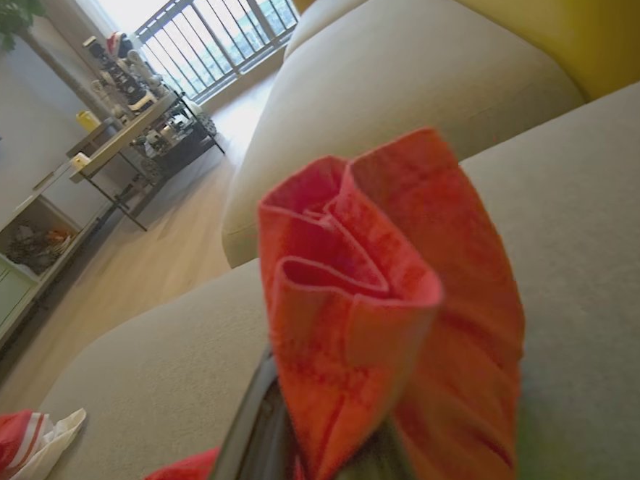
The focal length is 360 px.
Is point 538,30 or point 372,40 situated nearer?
point 538,30

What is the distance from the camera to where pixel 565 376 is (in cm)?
14.9

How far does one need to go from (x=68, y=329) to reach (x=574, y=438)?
2087 millimetres

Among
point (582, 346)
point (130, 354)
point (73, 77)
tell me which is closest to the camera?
point (582, 346)

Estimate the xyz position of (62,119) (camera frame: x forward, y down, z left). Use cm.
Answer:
(300.4, -102.5, 217.7)

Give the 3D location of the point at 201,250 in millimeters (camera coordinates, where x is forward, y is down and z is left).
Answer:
(1483, 44, 495)

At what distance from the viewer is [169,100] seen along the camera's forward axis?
83.35 inches

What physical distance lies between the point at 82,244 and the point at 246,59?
93.27 inches

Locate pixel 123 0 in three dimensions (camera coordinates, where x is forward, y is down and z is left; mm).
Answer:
(3458, -2280, 1869)

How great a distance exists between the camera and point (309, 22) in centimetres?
173.3

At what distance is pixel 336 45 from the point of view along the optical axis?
1.016 m

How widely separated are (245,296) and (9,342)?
2.508 metres

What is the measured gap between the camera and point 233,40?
362.6 centimetres

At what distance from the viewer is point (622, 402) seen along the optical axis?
133mm

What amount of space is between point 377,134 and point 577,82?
0.840 ft

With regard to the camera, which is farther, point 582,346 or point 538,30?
point 538,30

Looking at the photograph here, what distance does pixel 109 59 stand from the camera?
2.517m

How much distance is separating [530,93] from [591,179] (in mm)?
286

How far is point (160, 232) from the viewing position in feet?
6.414

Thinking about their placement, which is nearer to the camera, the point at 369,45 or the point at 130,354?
the point at 130,354

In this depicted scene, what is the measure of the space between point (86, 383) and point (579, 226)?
0.497 metres

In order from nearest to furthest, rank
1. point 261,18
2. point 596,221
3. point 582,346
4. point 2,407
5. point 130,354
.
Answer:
1. point 582,346
2. point 596,221
3. point 130,354
4. point 2,407
5. point 261,18

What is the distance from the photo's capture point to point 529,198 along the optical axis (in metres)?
0.237
